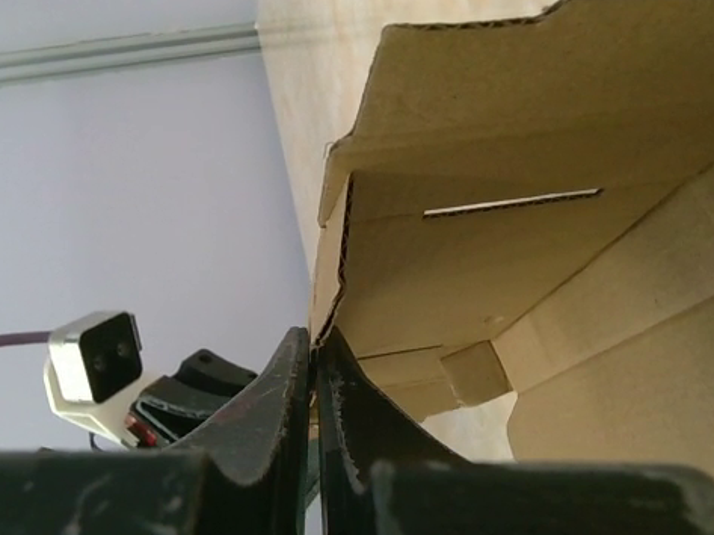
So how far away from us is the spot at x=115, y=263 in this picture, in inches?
Around 28.9 in
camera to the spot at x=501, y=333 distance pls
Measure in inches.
Around 9.0 in
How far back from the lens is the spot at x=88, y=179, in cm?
Around 74.1 cm
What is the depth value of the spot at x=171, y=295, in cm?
Around 74.1 cm
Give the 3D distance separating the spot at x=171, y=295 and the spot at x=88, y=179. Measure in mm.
Around 185 mm
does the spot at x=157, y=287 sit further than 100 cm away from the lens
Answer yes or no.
No
